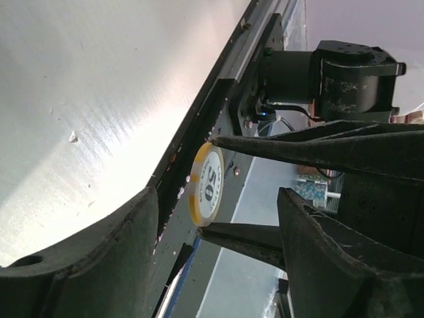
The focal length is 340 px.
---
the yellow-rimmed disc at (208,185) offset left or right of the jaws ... 0.2 inches to the left.
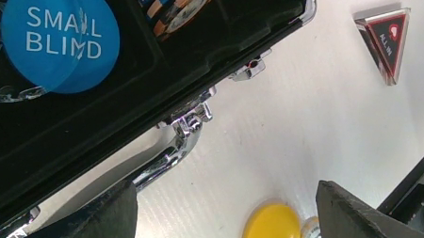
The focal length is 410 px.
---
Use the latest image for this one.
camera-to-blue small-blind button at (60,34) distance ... 6.6 inches.
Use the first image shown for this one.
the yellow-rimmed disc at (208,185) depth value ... 6.2 inches.
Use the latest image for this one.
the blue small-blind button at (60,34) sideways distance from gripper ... 2.7 inches to the left.
